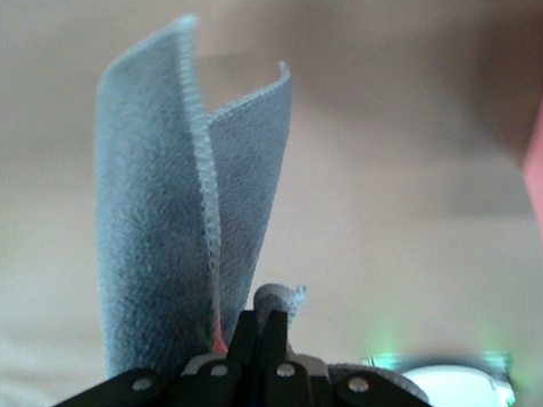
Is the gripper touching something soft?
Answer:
Yes, it is holding a fuzzy piece of fabric.
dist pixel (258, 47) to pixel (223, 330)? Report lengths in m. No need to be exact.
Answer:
About 0.19 m.
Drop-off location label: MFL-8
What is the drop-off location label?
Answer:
The drop-off location label is MFL-8.
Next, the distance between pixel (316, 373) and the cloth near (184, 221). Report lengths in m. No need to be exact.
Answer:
It comes to 0.08 m.
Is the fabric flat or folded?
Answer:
It is folded and sticking up from the gripper.
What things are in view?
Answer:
A blue-grey cloth, a black gripper, a pink object at the right edge, and a bright white object with a greenish rim are in view.
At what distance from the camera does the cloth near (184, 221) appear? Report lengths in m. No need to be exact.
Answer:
Around 0.17 m.
